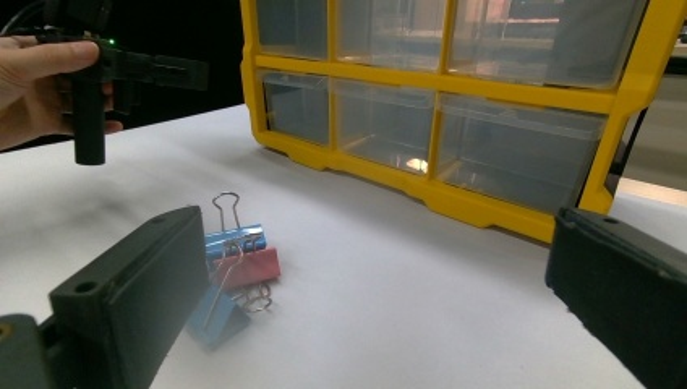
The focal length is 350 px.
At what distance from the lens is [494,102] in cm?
26.0

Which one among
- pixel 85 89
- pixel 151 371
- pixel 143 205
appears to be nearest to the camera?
pixel 151 371

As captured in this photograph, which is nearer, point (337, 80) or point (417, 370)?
point (417, 370)

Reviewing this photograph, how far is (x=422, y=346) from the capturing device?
195 mm

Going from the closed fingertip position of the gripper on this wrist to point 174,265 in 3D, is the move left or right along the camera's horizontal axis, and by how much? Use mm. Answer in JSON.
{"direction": "left", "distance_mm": 44}

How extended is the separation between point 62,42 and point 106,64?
0.120ft

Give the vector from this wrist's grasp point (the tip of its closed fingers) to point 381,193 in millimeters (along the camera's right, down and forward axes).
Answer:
(30, -7, 244)

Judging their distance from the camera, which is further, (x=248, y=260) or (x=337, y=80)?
(x=337, y=80)

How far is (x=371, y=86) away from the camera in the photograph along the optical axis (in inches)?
12.89

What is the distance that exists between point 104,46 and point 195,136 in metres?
0.267

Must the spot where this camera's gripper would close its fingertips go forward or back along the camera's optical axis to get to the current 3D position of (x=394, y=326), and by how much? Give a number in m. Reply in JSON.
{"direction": "forward", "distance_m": 0.095}

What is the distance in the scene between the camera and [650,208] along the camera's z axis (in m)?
0.312

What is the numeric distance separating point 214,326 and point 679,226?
0.363 metres

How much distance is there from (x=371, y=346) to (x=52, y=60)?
0.296 m

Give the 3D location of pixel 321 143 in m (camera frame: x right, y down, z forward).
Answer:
(-0.025, -0.058, 0.407)

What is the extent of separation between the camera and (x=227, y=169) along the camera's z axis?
0.417m

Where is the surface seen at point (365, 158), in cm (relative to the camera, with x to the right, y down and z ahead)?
(2.4, -3.8, 37.5)

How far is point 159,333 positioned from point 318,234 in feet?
0.742

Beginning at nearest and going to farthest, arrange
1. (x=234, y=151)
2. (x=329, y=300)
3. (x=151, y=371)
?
(x=151, y=371), (x=329, y=300), (x=234, y=151)

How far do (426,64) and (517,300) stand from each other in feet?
0.644

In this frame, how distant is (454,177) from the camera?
1.031 feet

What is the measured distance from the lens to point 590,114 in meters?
0.220

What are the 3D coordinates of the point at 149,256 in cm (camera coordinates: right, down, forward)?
(-3.6, 1.2, 6.6)

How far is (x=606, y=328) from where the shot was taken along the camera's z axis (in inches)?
2.93

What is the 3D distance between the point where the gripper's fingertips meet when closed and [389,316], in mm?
124

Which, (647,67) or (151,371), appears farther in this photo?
(647,67)

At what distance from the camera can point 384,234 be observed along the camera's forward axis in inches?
11.54
